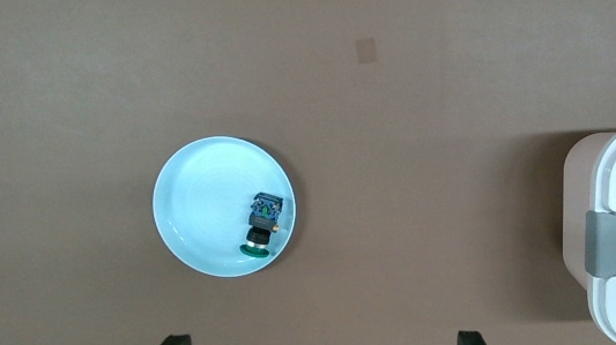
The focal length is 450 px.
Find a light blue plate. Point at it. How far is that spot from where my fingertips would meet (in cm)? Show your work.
Where the fingertips would meet: pixel (328, 341), depth ≈ 16.4 cm
Light blue plate: pixel (207, 185), depth ≈ 58.3 cm
Ahead = object depth - fingertip depth = 58.3 - 16.4 = 41.9 cm
Right of the fingertips ≈ -18.4 cm
Down from the fingertips ≈ -4.5 cm
Distance = sqrt(ahead^2 + right^2 + down^2) = sqrt(41.9^2 + (-18.4)^2 + (-4.5)^2) = 46.0 cm
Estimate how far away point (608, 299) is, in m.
0.431
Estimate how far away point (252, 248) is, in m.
0.569
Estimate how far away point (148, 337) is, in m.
0.621
